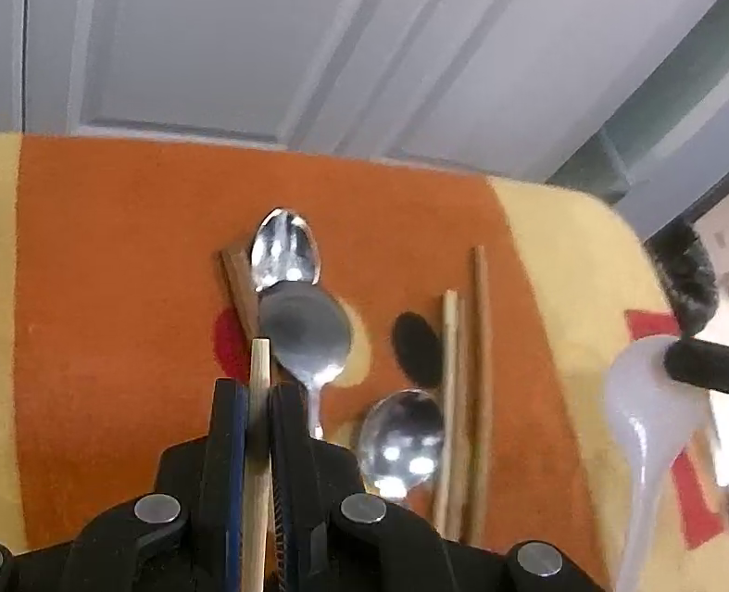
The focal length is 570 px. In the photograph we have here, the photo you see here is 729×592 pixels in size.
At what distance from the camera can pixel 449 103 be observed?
791 mm

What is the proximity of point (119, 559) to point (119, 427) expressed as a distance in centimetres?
13.1

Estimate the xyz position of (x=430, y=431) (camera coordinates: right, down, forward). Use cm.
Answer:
(2.7, 5.3, 22.2)

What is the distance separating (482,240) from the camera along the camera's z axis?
0.315 metres

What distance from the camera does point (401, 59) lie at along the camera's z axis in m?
0.692

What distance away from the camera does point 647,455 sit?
24.1cm

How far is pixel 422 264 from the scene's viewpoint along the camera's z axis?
0.937ft

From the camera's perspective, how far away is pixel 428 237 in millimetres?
296

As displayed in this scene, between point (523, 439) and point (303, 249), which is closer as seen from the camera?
point (303, 249)

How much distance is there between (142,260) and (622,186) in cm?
93.0

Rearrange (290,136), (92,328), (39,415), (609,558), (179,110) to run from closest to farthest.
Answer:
(39,415), (92,328), (609,558), (179,110), (290,136)

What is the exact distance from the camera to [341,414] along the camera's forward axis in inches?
8.95

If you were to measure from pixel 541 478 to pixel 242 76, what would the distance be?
0.585 m

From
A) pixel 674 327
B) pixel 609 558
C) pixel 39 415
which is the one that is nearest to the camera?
pixel 39 415

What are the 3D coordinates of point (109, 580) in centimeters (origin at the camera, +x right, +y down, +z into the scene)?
(-3.1, 3.7, 6.1)

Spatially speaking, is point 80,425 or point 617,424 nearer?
point 80,425

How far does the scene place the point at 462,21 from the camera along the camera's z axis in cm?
65.0

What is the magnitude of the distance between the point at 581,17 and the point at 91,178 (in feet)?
2.288

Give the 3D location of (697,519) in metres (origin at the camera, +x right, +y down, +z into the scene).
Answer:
(0.223, 0.143, 0.305)

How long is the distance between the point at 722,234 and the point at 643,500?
1.929 meters

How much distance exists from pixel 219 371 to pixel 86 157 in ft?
0.373

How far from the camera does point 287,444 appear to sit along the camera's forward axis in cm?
9.7
